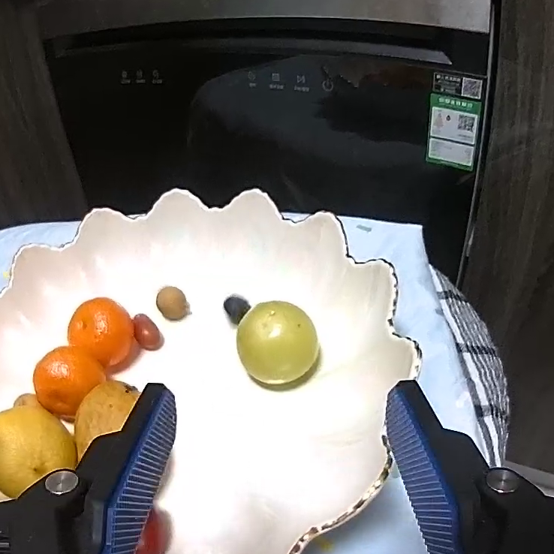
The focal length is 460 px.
### To centre the checked cloth @ (477, 353), which direction would be counterproductive to pan, left or right? Answer in JSON.
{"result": "left"}

### In which direction, left or right, would the checked cloth @ (477, 353) travel across the frame if it were brought toward the middle? Answer in JSON.
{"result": "left"}

